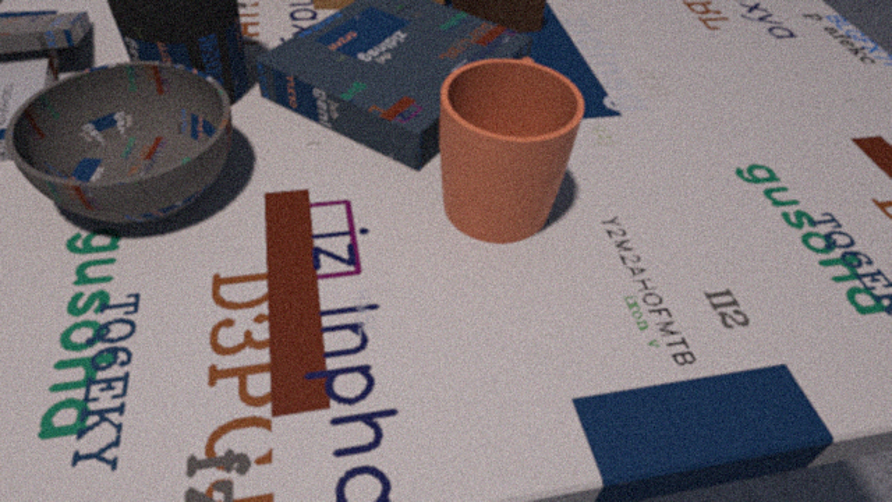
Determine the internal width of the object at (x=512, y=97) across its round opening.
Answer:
roughly 6.5 centimetres
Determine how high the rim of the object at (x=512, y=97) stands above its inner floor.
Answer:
roughly 6.7 centimetres
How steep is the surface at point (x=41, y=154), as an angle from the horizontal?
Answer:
roughly 68°
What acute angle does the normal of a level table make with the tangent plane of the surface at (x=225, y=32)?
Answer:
roughly 3°
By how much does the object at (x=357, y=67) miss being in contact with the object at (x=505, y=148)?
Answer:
roughly 1.9 centimetres
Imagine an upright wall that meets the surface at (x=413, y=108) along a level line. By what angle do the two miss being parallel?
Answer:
roughly 90°
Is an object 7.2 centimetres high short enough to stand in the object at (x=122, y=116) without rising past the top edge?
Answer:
no
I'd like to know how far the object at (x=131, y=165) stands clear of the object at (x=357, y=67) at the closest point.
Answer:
roughly 4.8 centimetres
